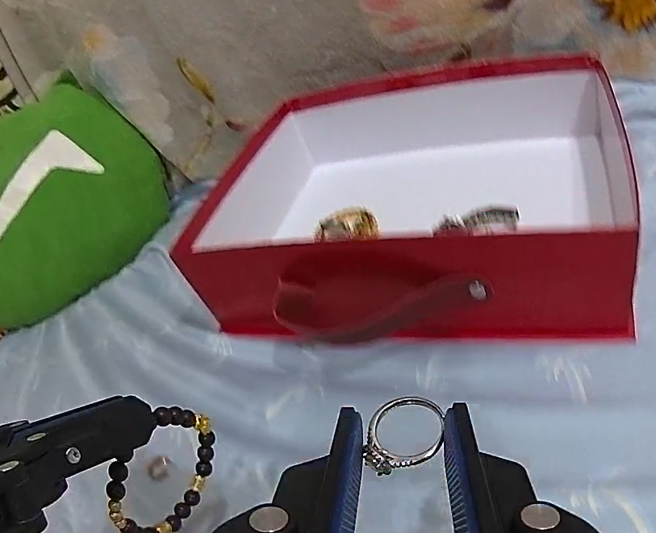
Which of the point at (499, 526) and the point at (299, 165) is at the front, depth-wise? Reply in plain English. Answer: Of the two, the point at (499, 526) and the point at (299, 165), the one nearest the camera is the point at (499, 526).
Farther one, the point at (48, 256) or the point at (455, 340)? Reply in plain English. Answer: As for the point at (48, 256) and the point at (455, 340), the farther away is the point at (48, 256).
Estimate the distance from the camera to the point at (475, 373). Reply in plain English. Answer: The point at (475, 373) sits 293 mm from the camera.
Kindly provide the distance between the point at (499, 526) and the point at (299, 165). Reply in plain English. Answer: The real-world distance between the point at (499, 526) and the point at (299, 165) is approximately 499 mm.
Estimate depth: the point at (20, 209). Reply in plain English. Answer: Measured from the camera, the point at (20, 209) is 544 mm away.
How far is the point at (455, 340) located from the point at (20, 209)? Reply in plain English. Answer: The real-world distance between the point at (455, 340) and the point at (20, 209) is approximately 540 mm.
